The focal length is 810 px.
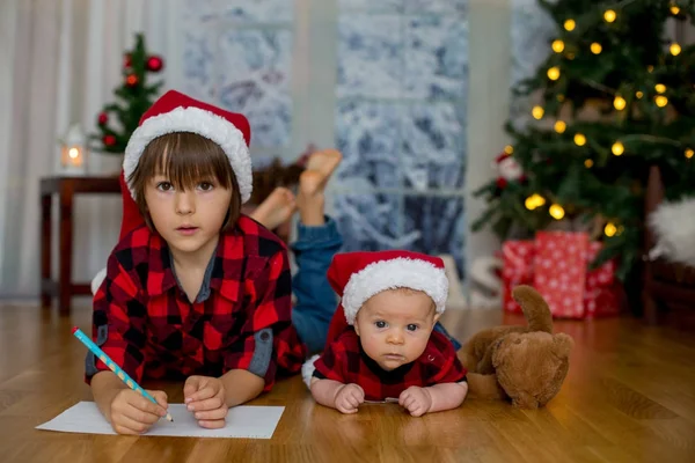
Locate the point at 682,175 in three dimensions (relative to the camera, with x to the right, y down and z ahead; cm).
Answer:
(126, -21, 302)

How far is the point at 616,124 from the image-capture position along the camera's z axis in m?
3.16

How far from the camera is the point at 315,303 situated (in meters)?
2.07

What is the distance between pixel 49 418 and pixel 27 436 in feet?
0.43

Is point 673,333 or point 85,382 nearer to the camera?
point 85,382

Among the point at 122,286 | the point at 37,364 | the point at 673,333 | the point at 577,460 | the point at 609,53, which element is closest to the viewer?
the point at 577,460

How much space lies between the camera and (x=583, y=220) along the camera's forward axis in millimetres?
3137

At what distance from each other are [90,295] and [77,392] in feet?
6.31

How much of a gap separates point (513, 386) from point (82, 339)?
784 millimetres

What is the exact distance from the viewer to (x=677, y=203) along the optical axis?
295 cm

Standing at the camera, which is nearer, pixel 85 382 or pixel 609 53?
pixel 85 382

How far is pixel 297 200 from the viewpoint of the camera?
6.88 ft

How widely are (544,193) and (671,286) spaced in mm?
671

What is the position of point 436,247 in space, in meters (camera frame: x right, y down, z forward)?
(0.41, 0.07, 3.78)

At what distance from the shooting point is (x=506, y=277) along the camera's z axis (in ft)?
11.3

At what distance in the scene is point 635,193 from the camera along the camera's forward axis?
317cm

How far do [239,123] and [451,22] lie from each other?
2.40 m

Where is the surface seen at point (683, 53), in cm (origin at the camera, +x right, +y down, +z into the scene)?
(129, -68, 309)

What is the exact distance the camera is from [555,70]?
130 inches

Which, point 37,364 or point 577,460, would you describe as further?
point 37,364

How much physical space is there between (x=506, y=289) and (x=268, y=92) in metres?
1.41

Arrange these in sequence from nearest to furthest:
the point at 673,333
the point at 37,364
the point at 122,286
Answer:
1. the point at 122,286
2. the point at 37,364
3. the point at 673,333

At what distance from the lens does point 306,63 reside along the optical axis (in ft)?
12.3
